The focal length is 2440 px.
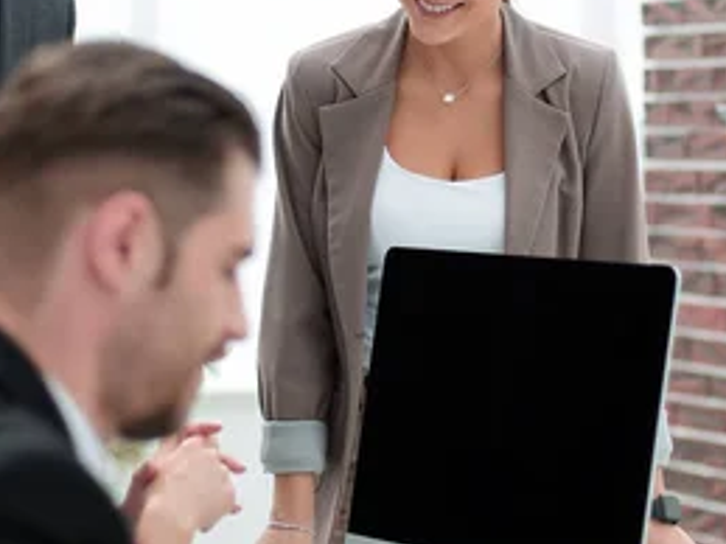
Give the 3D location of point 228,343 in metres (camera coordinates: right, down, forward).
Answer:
(-0.08, 0.05, 1.54)

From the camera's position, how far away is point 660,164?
6047 mm

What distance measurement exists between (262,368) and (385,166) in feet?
0.95

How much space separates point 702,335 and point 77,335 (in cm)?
455

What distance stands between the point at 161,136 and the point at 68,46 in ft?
0.41

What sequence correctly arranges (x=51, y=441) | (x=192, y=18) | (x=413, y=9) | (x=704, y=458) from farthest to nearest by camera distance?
(x=192, y=18) > (x=704, y=458) > (x=413, y=9) > (x=51, y=441)

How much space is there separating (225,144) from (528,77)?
1.49 m

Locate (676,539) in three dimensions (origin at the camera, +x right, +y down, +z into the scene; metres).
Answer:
(0.36, 0.31, 2.83)

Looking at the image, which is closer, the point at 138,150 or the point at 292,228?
the point at 138,150

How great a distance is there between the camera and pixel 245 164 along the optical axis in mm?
1567

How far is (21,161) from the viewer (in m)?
1.52

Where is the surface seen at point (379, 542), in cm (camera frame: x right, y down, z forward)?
(2, 31, 281)

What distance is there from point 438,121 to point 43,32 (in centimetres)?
51

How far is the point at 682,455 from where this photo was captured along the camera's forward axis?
6.03 meters

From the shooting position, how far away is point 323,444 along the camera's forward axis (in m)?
2.99

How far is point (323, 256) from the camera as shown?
3010mm

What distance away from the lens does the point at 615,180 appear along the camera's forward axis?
3028 millimetres

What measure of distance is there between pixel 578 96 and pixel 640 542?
0.68m

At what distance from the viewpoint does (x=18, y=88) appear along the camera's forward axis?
5.13ft

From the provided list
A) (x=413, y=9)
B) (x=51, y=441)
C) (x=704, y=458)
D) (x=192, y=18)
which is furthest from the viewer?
(x=192, y=18)

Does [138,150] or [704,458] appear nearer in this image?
[138,150]

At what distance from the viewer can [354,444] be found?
2973 mm

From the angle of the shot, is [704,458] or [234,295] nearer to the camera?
[234,295]
